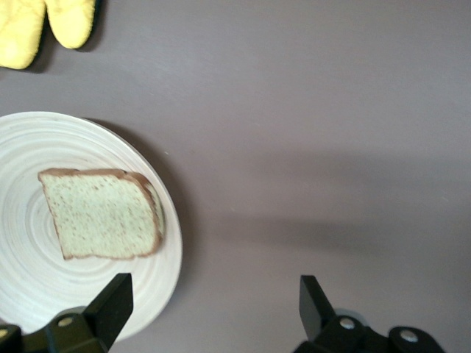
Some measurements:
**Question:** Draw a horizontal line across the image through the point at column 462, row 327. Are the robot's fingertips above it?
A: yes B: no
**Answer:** A

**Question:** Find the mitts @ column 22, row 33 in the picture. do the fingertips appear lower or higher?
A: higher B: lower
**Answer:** B

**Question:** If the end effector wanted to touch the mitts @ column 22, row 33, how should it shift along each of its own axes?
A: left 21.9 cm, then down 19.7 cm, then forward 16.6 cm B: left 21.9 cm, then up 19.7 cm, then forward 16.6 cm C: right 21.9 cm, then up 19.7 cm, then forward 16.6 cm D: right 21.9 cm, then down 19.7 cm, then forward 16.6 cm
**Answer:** B

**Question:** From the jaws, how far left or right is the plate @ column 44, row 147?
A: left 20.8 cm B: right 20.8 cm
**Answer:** A

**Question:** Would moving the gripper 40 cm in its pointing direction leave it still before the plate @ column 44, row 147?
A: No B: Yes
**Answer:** A

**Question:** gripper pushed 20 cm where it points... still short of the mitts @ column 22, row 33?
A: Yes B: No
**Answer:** B

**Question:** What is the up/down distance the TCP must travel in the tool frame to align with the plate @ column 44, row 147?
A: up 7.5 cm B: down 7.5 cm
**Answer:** A

